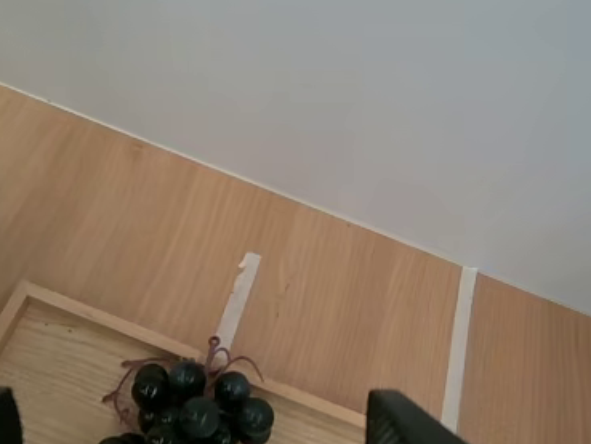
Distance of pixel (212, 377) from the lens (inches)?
About 14.4 in.
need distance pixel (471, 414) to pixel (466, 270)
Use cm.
Around 11.5 cm, point to point.
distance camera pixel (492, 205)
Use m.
Roughly 0.432 m.
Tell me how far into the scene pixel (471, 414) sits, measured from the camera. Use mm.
Close to 430 mm.
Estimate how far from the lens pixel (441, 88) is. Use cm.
36.5 cm.
